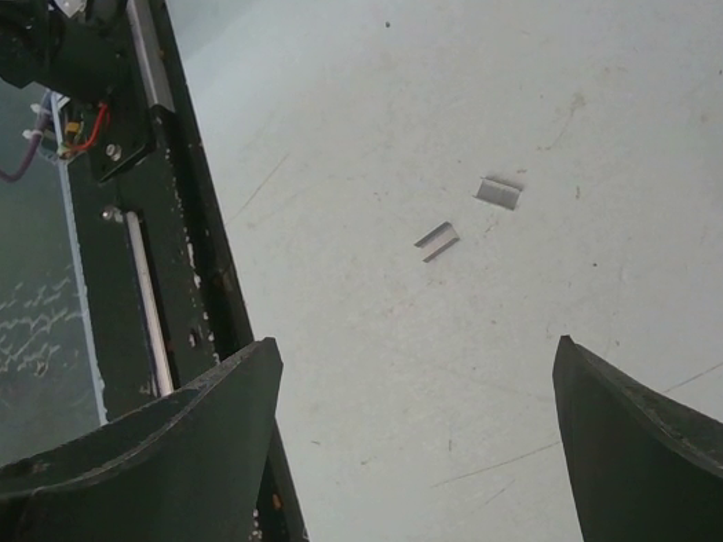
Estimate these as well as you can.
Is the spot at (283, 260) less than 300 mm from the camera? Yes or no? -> No
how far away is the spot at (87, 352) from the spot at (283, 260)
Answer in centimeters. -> Around 20.5 cm
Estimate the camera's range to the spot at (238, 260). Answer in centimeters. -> Around 45.7 cm
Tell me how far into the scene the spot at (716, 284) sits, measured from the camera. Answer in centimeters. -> Around 28.5 cm
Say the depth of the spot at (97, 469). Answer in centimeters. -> Around 7.6 cm
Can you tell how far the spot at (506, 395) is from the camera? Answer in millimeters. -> Around 330 mm
